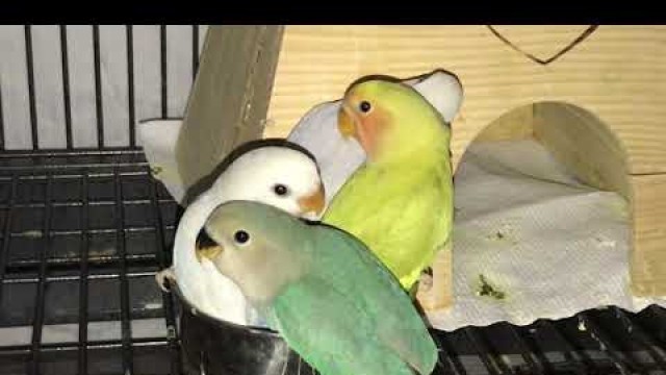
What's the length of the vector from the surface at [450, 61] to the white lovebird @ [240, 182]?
144 mm.

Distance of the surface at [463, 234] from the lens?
945 mm.

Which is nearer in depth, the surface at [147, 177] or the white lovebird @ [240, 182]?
The white lovebird @ [240, 182].

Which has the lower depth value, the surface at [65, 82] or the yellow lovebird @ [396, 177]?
The yellow lovebird @ [396, 177].

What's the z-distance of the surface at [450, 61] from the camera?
815 mm.

